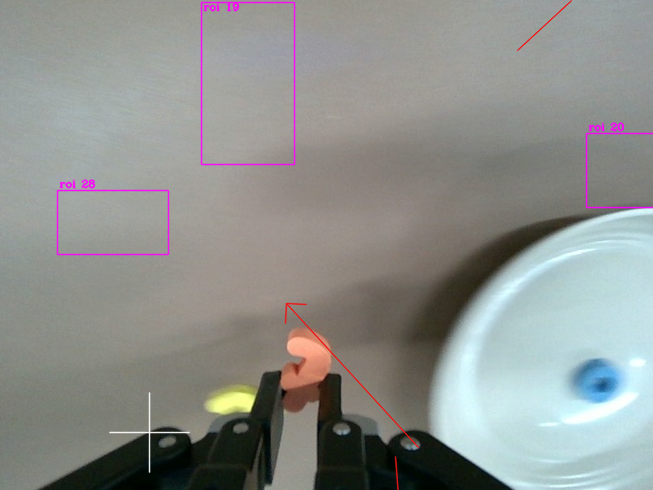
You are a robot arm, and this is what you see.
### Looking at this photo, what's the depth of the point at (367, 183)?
Roughly 8.0 inches.

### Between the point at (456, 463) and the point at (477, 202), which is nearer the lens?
The point at (456, 463).

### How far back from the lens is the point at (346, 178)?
Roughly 8.0 inches.

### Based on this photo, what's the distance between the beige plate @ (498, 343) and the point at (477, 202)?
Roughly 3.1 inches.

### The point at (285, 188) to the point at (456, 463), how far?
Roughly 5.5 inches.

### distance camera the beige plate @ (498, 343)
Roughly 8.8 inches.

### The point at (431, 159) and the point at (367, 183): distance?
Roughly 1.3 inches.

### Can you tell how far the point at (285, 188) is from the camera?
Roughly 8.0 inches.

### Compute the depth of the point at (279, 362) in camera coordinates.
Roughly 9.0 inches.

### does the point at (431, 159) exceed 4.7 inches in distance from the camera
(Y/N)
Y.

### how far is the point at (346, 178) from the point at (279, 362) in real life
Roughly 4.2 inches.

